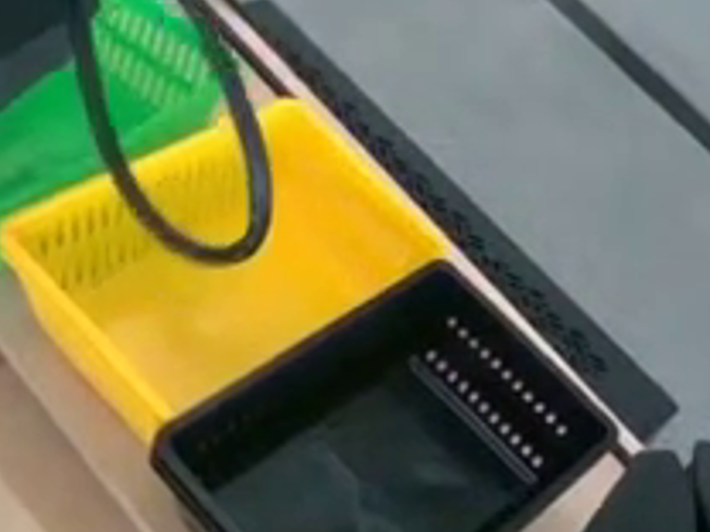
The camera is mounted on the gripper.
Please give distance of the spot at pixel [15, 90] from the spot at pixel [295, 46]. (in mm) 777 mm
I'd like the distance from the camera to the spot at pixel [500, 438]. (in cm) 49.4 cm
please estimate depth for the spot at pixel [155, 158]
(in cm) 50.3 cm
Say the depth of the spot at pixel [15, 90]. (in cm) 38.3 cm
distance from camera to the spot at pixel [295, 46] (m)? 1.141 m
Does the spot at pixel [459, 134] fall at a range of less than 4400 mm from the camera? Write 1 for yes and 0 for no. 1
